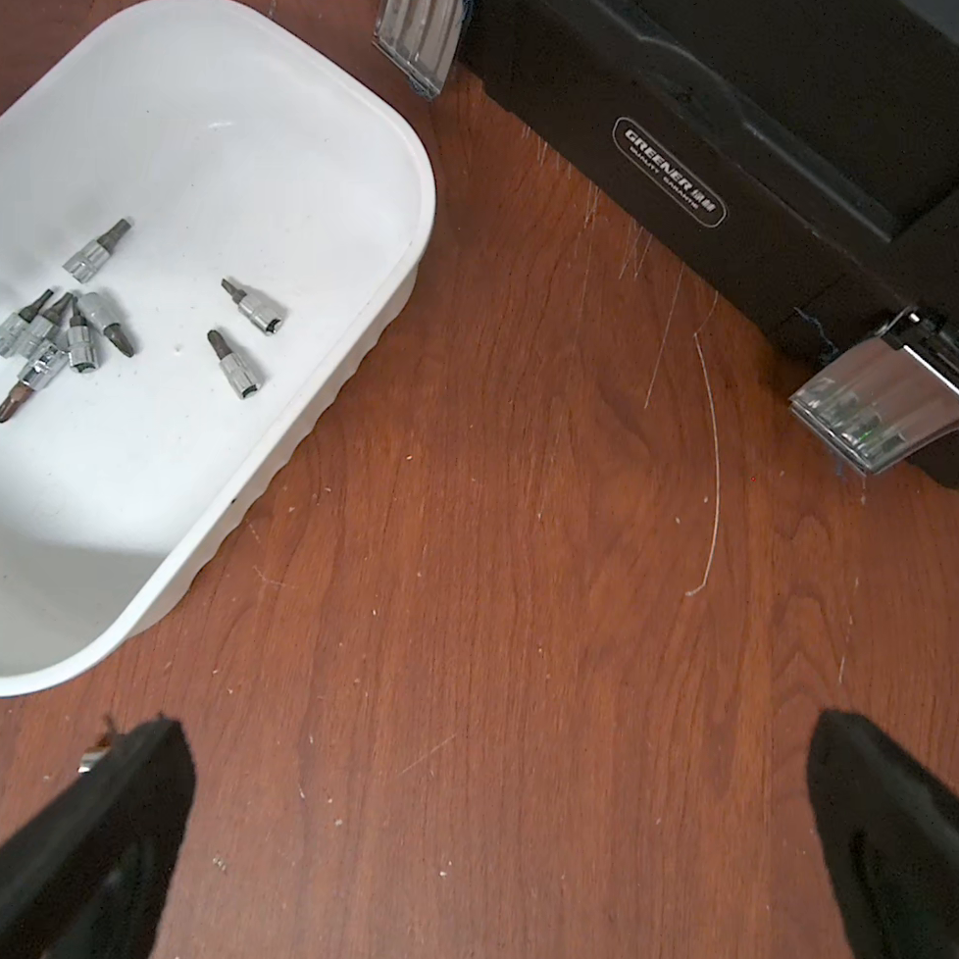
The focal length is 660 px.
* **the white storage box at (3, 546) from gripper fingertips:** 27.5 cm
* **offset from gripper axis to the big black toolbox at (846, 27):** 9.2 cm to the right, 8.8 cm up
* **remaining fingertip advance to the big black toolbox:** 14.1 cm
